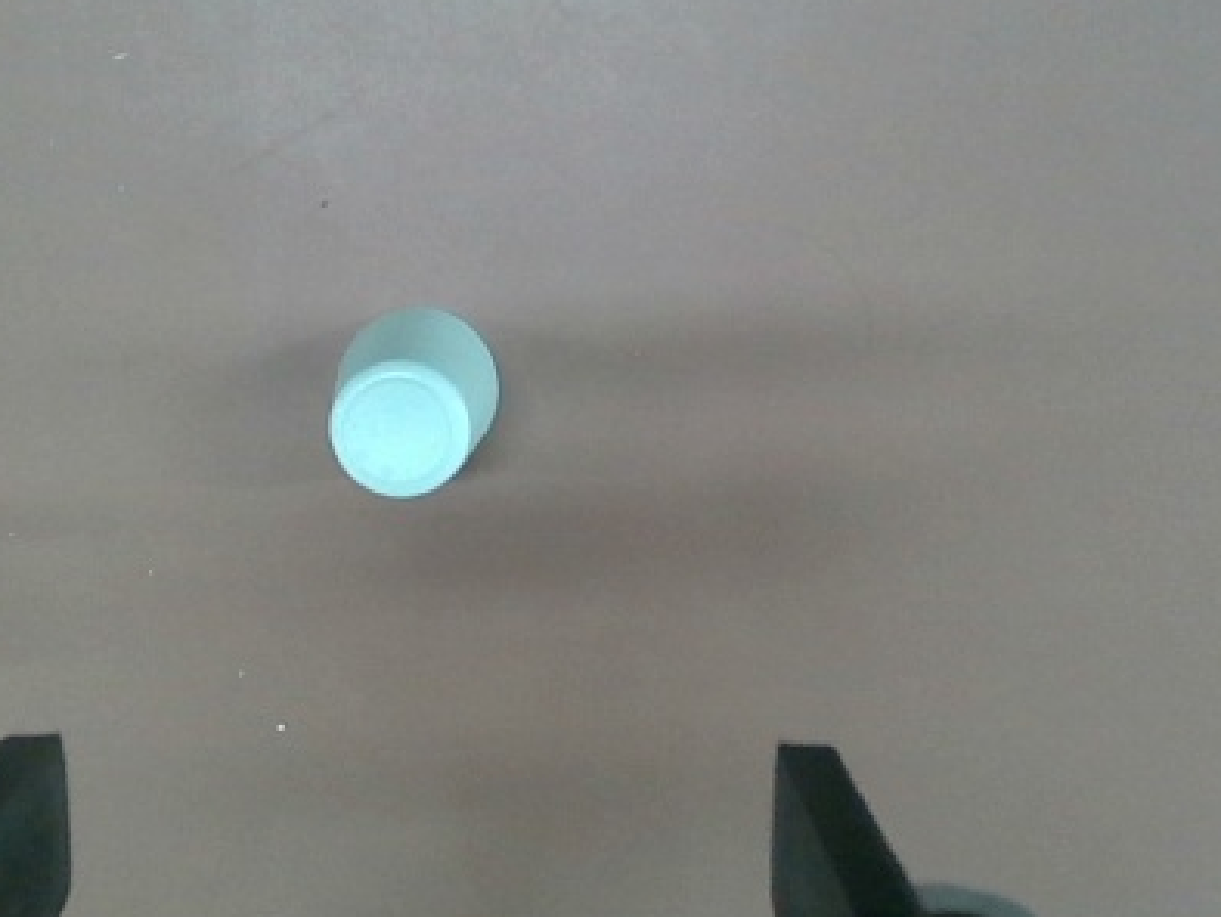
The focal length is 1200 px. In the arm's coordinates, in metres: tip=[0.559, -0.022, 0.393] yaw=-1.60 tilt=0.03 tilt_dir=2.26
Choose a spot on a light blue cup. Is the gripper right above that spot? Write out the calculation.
Light blue cup: pixel (419, 376)
Spot straight below the gripper: (499, 350)
Gap right in the picture ≈ -0.028 m
Gap up in the picture ≈ 0.004 m
Picture right, in the arm's axes = (cos(yaw), sin(yaw)) = (cos(-1.60), sin(-1.60)) = (-0.029, -1.000)
Picture up, in the arm's axes = (-sin(yaw), cos(yaw)) = (1.000, -0.029)
Move = gap right × picture right + gap up × picture up = -0.028 × (-0.029, -1.000) + 0.004 × (1.000, -0.029) = (0.005, 0.028) m
Target = tip + move = (0.559, -0.022) + (0.005, 0.028) = (0.564, 0.006) m
Distance to move = √(0.005² + 0.028²) = 0.028 m
Lined up (within 0.02 m)? 0.028 ≥ 0.02, so no
